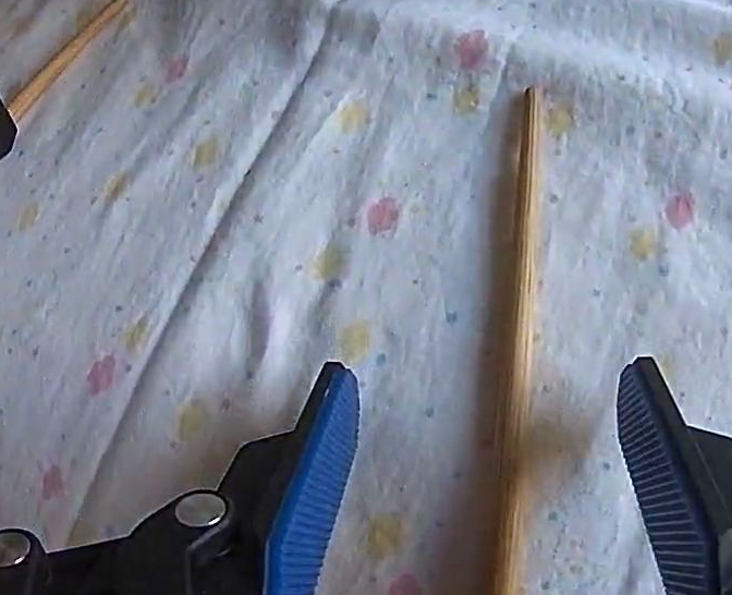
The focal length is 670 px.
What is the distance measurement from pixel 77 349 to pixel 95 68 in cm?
9.2

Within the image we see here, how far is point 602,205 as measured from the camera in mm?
145

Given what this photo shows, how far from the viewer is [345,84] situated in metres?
0.170

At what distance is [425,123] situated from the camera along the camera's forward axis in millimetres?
161

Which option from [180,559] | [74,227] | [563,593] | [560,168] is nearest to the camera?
[180,559]

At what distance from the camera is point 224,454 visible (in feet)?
0.471

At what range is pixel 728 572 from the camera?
0.068m

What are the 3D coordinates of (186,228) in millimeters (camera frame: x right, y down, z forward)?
(-45, -16, 165)

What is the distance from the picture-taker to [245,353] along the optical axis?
0.151 metres

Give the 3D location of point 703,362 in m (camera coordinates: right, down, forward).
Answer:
(0.070, 0.015, 0.129)

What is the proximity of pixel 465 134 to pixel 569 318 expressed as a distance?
5.2 centimetres

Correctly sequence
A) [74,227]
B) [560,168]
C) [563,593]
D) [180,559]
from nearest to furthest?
1. [180,559]
2. [563,593]
3. [560,168]
4. [74,227]

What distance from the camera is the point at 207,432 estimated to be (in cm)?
14.6

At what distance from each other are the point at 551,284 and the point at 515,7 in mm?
82

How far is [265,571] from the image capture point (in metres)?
0.074

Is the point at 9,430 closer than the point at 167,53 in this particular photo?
Yes

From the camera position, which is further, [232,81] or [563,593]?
[232,81]

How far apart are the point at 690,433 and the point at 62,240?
15.9cm

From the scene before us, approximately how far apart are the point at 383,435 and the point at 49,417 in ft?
0.281

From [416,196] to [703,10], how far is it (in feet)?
0.322

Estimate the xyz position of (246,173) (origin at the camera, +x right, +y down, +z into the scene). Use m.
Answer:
(-0.031, -0.031, 0.167)

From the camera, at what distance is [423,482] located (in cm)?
13.4

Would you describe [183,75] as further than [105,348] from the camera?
Yes
